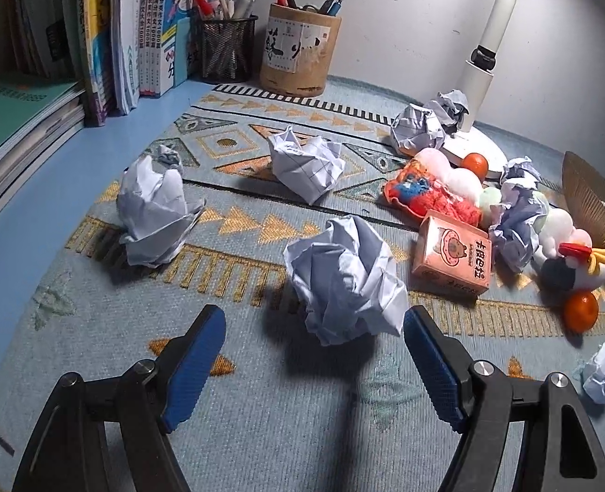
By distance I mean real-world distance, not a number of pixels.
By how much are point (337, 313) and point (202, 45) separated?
39.9 cm

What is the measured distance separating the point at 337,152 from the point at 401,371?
0.187 metres

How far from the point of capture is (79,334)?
4.75 inches

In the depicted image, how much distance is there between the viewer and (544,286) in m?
0.201

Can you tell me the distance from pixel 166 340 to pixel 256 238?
8.8 centimetres

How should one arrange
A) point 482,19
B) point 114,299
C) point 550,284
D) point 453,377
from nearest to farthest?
1. point 453,377
2. point 114,299
3. point 550,284
4. point 482,19

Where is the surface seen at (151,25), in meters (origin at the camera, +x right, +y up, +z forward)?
(-0.184, 0.259, 0.232)

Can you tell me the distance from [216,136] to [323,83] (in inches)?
7.62

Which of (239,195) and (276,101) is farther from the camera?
(276,101)

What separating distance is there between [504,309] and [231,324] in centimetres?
19.6

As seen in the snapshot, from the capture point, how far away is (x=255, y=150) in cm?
25.4

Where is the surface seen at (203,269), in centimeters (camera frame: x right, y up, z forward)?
(-5.9, -1.4, 16.5)

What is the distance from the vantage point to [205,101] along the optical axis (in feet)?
1.021

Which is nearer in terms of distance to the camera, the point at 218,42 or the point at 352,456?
the point at 352,456

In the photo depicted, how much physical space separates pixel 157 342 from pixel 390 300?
0.118 m

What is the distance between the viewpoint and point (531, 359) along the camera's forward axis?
0.151 m

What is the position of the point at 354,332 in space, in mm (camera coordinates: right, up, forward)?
(25, -42, 133)

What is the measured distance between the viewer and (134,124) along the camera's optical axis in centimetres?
26.3

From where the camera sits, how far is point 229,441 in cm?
10.8

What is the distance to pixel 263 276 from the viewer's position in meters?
0.170

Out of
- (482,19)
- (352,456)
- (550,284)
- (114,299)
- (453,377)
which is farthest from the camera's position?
(482,19)

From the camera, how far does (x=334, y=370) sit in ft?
0.457
